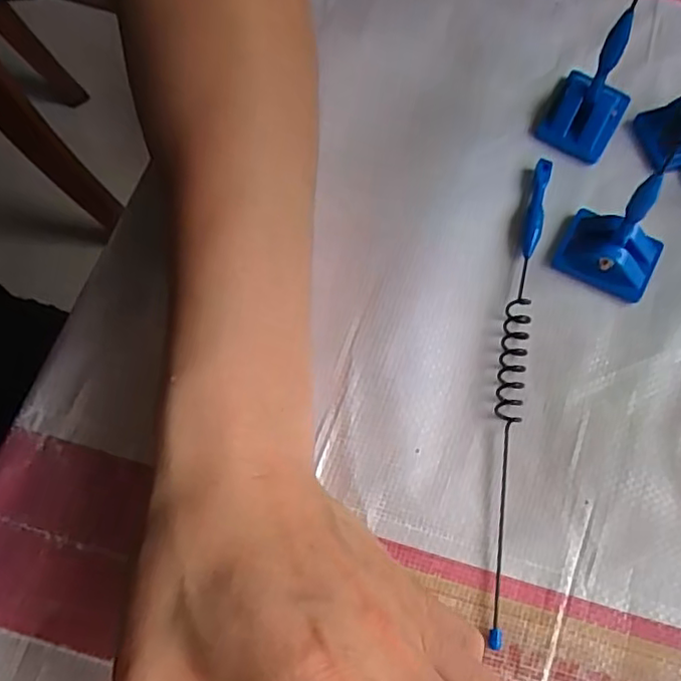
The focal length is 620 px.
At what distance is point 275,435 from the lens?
0.21 m

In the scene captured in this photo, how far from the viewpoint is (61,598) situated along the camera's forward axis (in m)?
0.24

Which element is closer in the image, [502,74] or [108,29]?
[502,74]

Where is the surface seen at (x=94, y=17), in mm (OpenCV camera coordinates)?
(-439, -580, 1358)

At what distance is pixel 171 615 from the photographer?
175 millimetres

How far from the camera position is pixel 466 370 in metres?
0.28

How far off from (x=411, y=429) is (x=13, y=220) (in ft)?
4.28

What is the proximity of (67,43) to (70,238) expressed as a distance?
1.245 ft

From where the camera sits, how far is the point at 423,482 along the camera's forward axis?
25.3cm

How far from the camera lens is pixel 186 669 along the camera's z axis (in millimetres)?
172

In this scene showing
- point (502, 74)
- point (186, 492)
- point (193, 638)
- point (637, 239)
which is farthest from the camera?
point (502, 74)

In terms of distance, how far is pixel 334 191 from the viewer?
0.31 metres

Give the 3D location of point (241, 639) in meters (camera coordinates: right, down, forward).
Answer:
(-0.026, 0.082, 0.163)

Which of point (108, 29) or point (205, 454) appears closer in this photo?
point (205, 454)

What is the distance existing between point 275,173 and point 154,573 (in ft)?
0.47

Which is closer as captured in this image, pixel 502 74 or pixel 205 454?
pixel 205 454

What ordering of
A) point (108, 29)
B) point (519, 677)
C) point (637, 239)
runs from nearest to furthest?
point (519, 677) < point (637, 239) < point (108, 29)

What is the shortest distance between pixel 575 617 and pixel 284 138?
0.21m

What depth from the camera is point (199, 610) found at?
0.564ft

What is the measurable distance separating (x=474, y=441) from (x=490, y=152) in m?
0.15

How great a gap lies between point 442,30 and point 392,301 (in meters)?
0.16

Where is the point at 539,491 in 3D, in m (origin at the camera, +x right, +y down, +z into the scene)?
(0.085, 0.065, 0.248)

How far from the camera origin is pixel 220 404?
0.20 metres
